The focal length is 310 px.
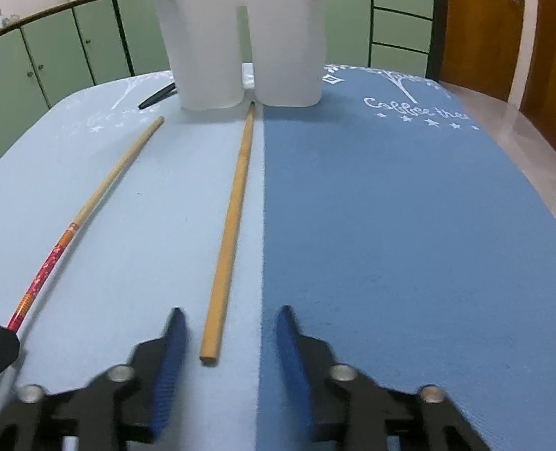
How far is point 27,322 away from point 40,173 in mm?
168

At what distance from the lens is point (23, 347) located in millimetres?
105

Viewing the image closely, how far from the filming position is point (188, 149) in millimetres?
225

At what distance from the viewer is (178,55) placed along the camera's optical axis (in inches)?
9.34

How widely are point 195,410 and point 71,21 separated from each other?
2.025 m

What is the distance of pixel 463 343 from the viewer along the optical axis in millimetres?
117

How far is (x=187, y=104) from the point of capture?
0.911 ft

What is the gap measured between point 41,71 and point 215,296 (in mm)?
1721

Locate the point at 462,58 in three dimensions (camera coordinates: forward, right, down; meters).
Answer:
(1.867, 1.551, -1.348)

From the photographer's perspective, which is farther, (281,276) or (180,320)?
(281,276)

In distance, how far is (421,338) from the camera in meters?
0.120

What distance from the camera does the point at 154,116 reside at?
0.898 feet

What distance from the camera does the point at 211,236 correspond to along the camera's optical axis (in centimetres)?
16.1

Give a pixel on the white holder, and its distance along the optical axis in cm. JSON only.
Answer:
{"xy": [285, 46], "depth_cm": 23.6}

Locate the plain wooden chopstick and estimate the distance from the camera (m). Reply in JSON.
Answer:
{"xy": [231, 226], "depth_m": 0.160}

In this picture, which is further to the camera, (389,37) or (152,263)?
(389,37)

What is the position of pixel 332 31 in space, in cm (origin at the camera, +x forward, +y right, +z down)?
(155.4, 37.1, -117.0)

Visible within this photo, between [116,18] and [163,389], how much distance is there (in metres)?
2.382

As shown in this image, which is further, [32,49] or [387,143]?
[32,49]
